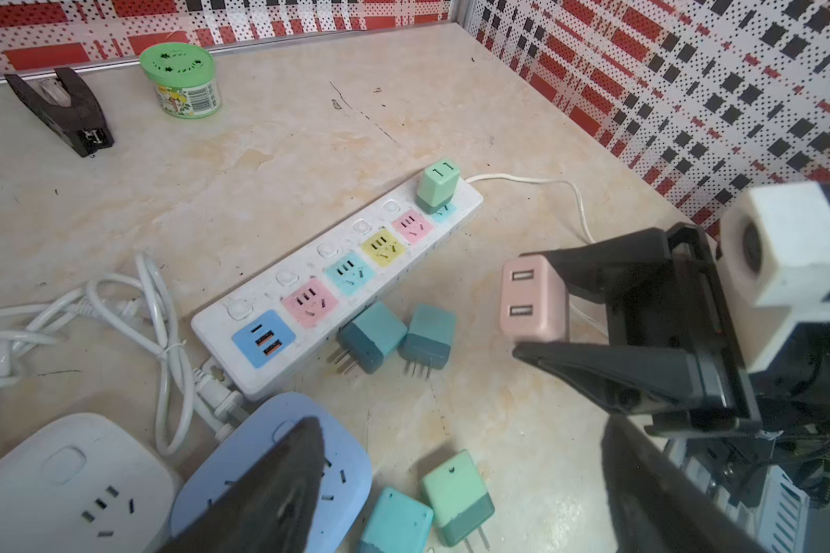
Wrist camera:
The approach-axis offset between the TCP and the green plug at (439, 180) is 0.286m.
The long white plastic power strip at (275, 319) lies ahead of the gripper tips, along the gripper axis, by 0.168m.
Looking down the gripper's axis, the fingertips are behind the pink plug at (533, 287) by 0.085m.
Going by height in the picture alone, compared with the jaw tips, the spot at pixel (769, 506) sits lower.
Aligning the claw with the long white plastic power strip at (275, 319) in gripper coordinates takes 0.149m left and 0.097m down.
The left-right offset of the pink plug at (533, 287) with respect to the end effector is 0.037m right.
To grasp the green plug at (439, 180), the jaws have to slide left.
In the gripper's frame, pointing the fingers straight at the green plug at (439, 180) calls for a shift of 0.019m left and 0.027m down.
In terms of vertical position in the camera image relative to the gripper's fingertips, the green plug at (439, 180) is further up.
